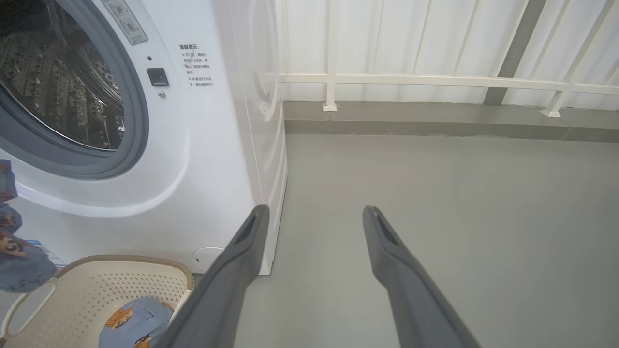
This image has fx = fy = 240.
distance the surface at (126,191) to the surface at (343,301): 487 millimeters
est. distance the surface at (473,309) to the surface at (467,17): 1177 millimeters
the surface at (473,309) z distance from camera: 509 millimeters
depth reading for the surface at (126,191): 424 millimeters
